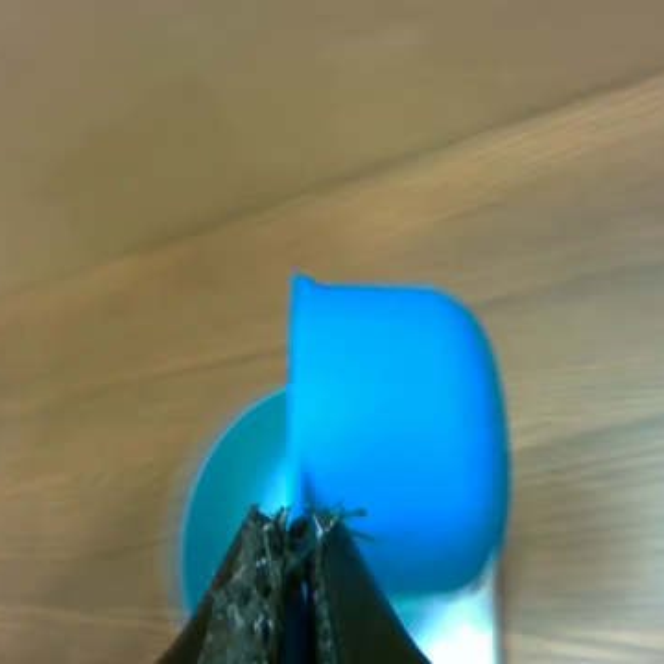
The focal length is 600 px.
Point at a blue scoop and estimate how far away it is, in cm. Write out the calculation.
Position in the image: (395, 403)
Opposite edges: (398, 288), (398, 592)
Apparent size = 592 - 288 = 304 px
Physical size: about 5.6 cm
Distance = focal length * physical size / apparent size = 600 * 5.6 / 304 = 11.1 cm
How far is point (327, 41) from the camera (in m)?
0.434
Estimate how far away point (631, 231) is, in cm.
39.9
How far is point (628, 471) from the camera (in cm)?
34.3
